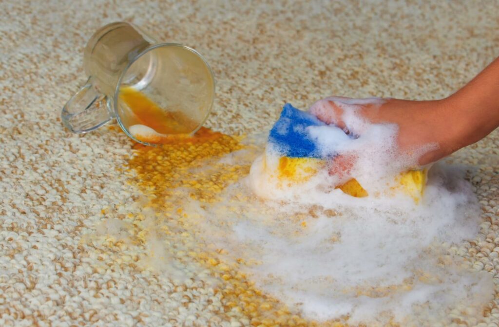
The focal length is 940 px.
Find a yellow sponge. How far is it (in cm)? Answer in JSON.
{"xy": [352, 185], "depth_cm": 69.5}
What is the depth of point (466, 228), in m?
0.69
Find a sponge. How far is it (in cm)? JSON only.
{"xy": [312, 158], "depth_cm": 69.1}
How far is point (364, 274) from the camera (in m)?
0.65
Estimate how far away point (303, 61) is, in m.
0.91
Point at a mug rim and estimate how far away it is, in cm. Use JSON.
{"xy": [133, 61], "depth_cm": 70.8}
